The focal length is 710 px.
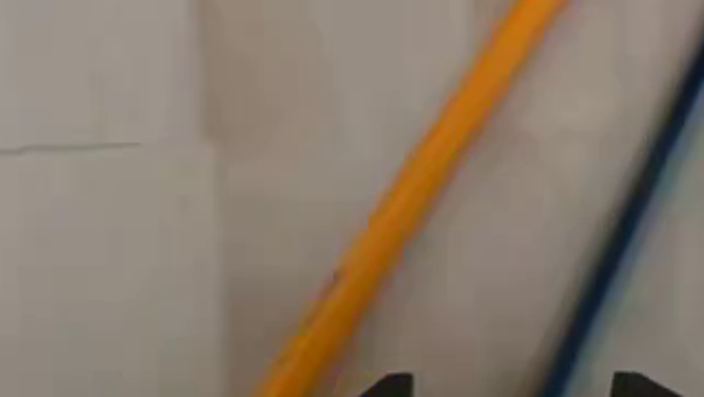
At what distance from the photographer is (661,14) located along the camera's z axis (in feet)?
0.432

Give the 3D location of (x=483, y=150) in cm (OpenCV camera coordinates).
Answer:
(2.4, -0.9, 12.8)

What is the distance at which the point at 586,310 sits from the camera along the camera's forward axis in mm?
121

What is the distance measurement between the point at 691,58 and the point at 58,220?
118 mm

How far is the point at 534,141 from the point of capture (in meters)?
0.128

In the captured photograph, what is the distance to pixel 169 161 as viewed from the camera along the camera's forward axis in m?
0.132

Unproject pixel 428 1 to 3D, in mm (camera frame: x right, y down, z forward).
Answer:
(15, -36, 135)

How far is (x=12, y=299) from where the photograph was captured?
12.9cm

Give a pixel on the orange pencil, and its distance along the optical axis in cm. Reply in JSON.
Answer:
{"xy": [393, 209], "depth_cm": 12.5}

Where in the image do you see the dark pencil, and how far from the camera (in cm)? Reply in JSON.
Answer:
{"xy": [639, 209], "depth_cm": 12.4}

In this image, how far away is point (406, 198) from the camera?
0.125 meters

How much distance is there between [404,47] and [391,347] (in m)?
0.055

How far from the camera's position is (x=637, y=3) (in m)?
0.132

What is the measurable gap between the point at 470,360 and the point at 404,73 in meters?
0.053

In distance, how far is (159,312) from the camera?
0.126m

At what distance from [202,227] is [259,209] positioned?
0.034 ft
